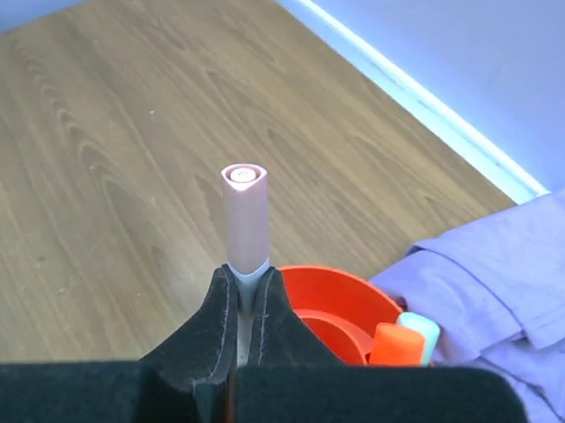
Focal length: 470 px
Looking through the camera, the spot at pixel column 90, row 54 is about 0.571 metres away.
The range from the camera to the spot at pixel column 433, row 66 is 0.512 metres.
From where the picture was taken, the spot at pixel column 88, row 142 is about 0.491 metres away.
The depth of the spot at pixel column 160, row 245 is 0.421 metres.
